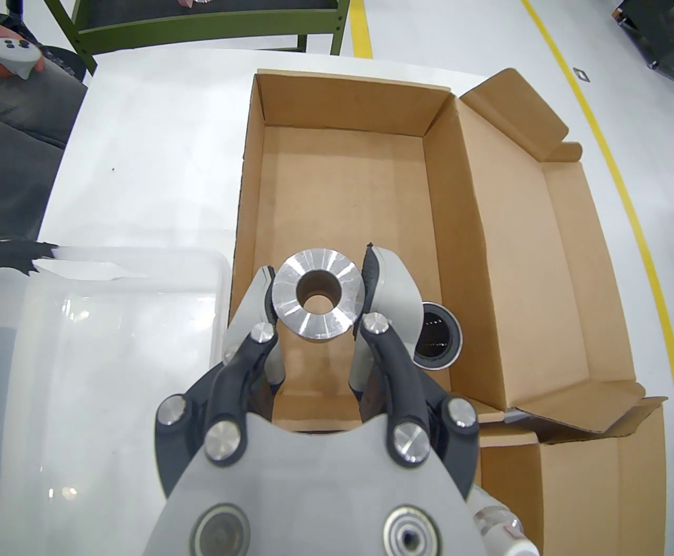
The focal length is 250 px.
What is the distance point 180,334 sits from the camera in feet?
0.787

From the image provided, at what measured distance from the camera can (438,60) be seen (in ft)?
4.136

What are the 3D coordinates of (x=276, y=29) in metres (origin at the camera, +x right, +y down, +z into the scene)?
(-0.130, -0.606, 0.604)

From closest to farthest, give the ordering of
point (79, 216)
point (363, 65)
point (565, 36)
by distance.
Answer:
1. point (79, 216)
2. point (363, 65)
3. point (565, 36)

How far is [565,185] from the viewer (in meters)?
0.338

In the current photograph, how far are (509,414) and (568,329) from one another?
17.7 centimetres

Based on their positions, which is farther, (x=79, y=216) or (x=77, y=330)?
(x=79, y=216)

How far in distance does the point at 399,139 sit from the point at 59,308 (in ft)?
1.376

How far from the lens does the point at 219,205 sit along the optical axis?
27.8cm

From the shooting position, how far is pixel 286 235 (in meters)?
0.272

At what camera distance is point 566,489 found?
0.596 feet

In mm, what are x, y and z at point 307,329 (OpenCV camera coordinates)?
(-9, 25, 103)

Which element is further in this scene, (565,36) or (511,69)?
(565,36)

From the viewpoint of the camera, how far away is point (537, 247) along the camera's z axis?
0.269 meters

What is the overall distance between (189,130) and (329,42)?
4.241ft

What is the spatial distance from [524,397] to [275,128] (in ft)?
1.225

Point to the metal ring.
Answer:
[290,298]

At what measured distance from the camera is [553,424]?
17.4 centimetres
